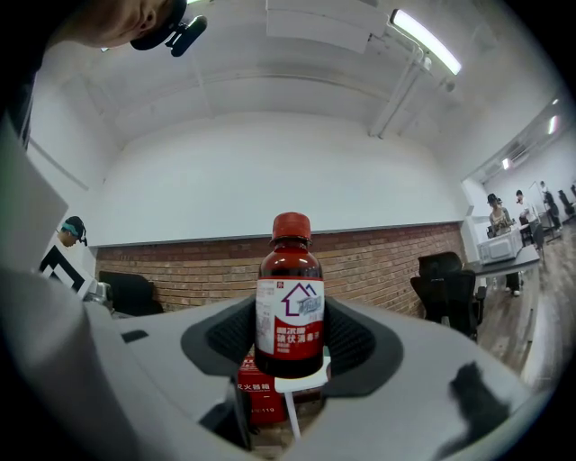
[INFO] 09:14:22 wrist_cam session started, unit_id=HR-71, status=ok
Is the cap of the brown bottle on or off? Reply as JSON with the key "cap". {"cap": "on"}
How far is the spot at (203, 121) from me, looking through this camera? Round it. It's 1.35 meters away.
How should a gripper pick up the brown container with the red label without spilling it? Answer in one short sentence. Grip it gently around the body and keep it upright.
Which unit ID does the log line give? HR-71
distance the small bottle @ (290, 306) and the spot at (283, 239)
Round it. Around 0.05 meters, point to point.
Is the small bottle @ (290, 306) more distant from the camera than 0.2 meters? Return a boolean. False
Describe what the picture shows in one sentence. A wide-angle view of a room with a brick and white wall, with a brown bottle with a red cap between dark gripper jaws in front and people in the background.
